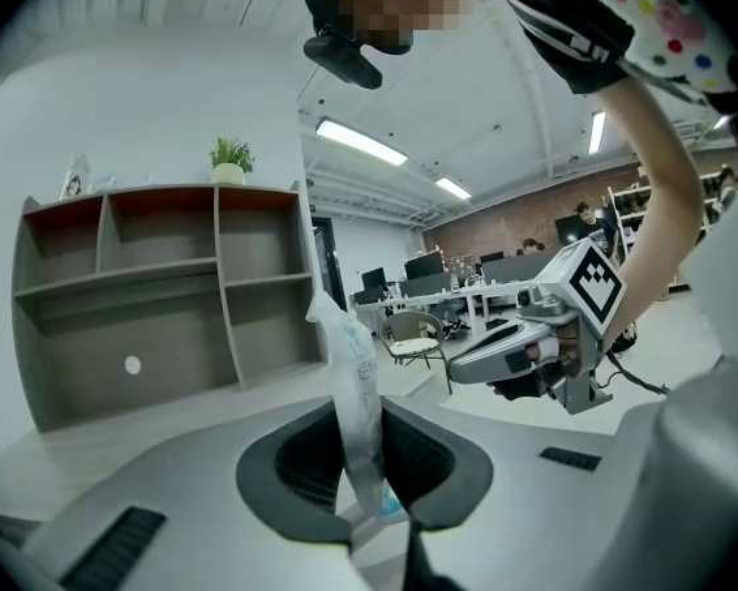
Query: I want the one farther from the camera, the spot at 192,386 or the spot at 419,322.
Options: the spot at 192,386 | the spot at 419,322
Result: the spot at 419,322
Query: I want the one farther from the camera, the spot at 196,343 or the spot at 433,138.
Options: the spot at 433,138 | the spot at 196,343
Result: the spot at 433,138
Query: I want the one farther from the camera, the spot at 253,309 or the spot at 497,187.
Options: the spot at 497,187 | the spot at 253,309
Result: the spot at 497,187
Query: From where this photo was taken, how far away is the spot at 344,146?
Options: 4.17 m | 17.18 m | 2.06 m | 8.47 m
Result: 2.06 m
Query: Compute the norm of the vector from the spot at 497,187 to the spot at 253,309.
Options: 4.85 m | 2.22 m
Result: 4.85 m
